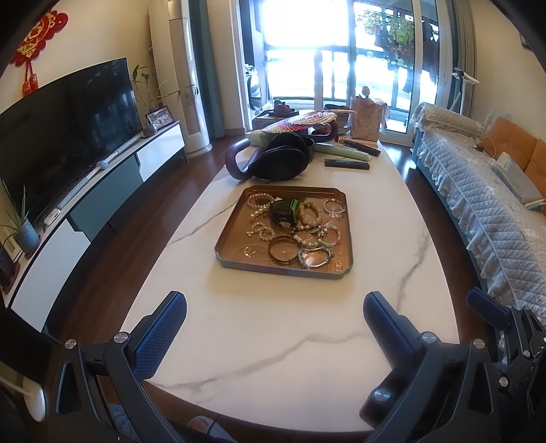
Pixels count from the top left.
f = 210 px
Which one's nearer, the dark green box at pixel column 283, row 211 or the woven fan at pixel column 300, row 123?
the dark green box

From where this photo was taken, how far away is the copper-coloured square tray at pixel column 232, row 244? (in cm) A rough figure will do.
about 41 cm

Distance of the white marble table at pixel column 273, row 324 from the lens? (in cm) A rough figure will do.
about 29 cm

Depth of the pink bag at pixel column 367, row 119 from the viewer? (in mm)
about 738 mm

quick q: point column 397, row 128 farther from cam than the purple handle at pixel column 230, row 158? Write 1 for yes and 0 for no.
1

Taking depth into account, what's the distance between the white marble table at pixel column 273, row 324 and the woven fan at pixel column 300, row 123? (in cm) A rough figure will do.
about 57 cm

